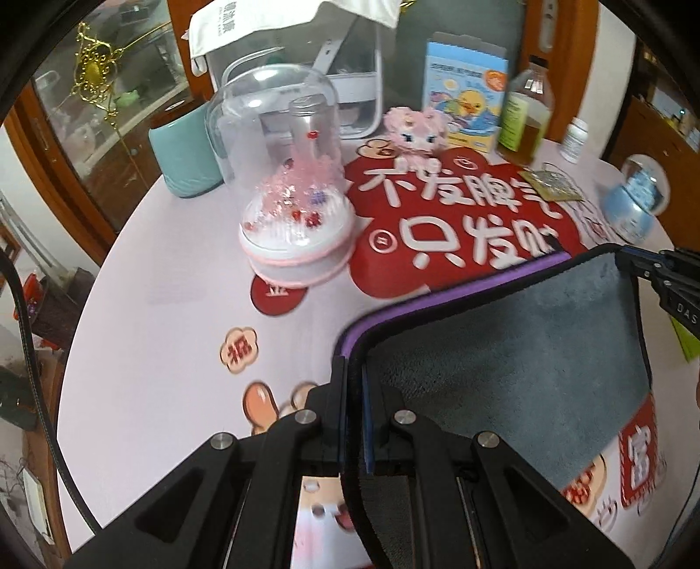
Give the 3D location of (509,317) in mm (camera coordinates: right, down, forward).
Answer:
(117, 15, 171)

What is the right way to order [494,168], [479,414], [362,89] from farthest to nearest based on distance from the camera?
[494,168] → [362,89] → [479,414]

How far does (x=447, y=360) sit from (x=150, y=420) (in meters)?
0.25

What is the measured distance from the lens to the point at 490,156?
35.7cm

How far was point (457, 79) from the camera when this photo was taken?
10.66 inches

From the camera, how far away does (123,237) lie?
1.004ft

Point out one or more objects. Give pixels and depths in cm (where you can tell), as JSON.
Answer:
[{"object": "glass dome ornament", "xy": [285, 175]}, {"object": "towel", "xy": [503, 346], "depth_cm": 16.3}, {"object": "printed cloth", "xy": [175, 350], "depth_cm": 20.8}]

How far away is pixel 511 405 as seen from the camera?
14.7 cm

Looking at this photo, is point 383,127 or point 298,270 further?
point 383,127

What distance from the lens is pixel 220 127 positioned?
12.8 centimetres

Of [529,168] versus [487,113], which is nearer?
[487,113]

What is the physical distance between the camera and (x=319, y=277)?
0.754ft

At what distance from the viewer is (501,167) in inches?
13.32

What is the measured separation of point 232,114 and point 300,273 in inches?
5.33

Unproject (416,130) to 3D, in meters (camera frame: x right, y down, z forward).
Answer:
(0.083, -0.204, 0.277)

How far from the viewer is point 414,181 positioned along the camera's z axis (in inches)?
12.32

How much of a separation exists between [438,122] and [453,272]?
20.1 centimetres

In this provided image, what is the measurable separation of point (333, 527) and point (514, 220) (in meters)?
0.36
